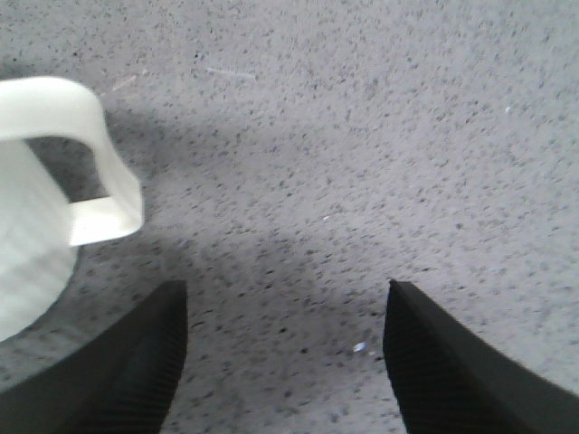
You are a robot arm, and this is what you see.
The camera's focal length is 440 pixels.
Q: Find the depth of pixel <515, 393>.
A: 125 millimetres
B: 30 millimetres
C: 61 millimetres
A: C
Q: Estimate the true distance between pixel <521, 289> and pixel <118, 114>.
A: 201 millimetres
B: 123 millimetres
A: A
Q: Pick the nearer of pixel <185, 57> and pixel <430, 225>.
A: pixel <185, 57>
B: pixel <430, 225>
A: B
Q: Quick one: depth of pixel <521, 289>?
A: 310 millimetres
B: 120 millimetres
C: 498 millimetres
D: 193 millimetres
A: D
